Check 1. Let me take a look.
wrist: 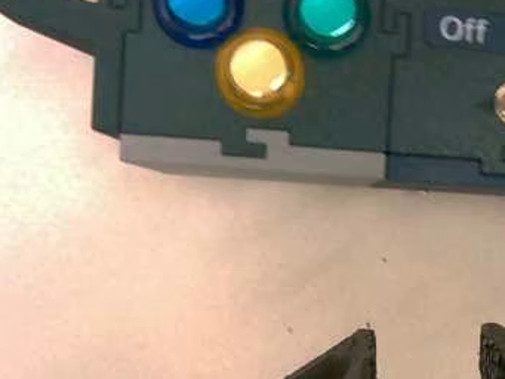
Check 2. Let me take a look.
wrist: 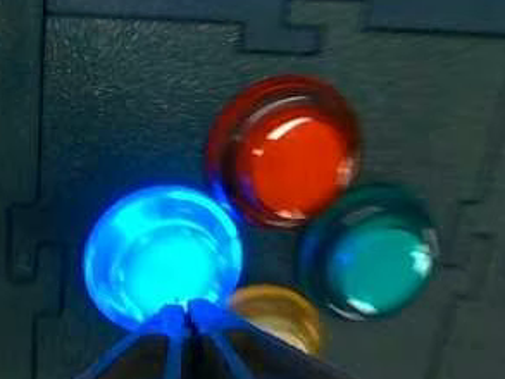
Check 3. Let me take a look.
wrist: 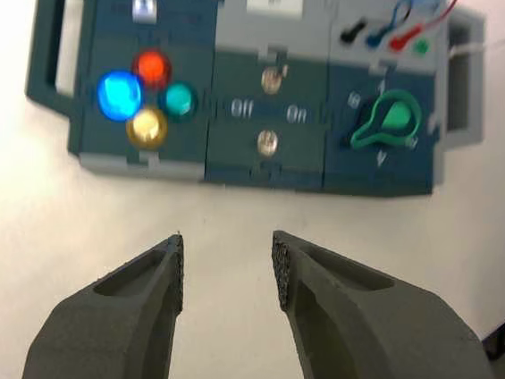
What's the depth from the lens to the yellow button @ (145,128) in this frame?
Looks like 294mm.
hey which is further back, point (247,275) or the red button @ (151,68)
It would be point (247,275).
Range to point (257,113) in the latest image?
I'd estimate 324mm.
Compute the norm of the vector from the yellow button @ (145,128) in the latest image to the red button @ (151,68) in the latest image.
Best guess: 48mm.
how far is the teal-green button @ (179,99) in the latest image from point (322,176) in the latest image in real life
Around 134mm.
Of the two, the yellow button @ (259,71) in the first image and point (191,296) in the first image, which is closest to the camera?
The yellow button @ (259,71) in the first image is closer to the camera.
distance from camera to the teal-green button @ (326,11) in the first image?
Somewhere near 240mm.
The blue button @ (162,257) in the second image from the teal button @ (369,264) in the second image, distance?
Estimated: 46mm.
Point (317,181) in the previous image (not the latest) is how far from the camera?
Point (317,181) in the previous image (not the latest) sits about 153mm away.
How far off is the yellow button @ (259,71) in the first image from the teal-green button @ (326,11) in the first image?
About 33mm, straight-line.
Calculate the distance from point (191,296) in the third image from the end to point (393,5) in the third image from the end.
176mm
